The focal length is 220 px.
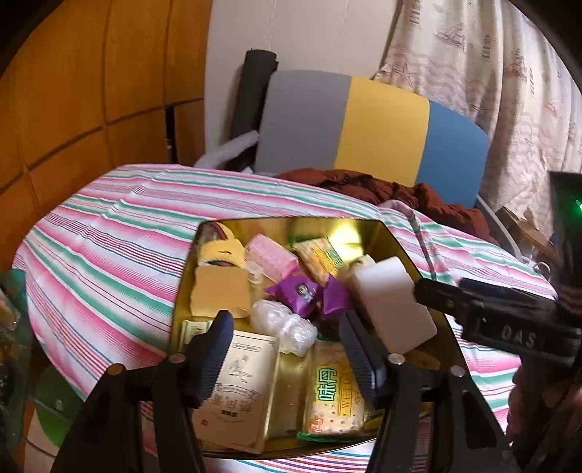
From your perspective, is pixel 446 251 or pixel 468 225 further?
pixel 468 225

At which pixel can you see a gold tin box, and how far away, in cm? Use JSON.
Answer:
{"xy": [389, 243], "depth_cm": 30.3}

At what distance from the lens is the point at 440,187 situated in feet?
2.701

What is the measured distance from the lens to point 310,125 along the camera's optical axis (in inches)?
34.11

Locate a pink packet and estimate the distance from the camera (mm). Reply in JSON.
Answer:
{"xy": [273, 258], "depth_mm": 275}

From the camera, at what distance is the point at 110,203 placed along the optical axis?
40.7cm

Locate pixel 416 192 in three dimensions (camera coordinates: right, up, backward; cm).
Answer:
(52.3, 24.7, -76.3)

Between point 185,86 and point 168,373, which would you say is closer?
point 168,373

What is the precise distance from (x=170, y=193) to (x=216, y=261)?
29.6cm

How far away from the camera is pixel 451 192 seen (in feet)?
2.673

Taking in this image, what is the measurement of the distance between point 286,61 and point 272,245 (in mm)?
1165

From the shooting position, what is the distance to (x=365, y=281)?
0.695ft

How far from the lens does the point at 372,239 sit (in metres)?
0.343

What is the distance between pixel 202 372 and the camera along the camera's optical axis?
2.72 inches

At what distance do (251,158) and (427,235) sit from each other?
3.026 feet

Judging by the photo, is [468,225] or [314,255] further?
[468,225]

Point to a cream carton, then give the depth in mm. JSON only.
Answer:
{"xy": [236, 397], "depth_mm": 130}

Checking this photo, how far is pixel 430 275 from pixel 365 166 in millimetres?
712

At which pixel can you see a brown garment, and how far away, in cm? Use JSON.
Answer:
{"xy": [400, 193], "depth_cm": 75.6}

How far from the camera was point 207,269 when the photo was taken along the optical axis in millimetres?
242

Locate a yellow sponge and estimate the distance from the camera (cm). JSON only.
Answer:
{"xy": [218, 291], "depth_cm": 22.4}

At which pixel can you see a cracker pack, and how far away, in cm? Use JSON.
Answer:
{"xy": [335, 393], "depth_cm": 15.6}

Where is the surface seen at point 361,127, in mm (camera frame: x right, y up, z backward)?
(325, 544, -811)
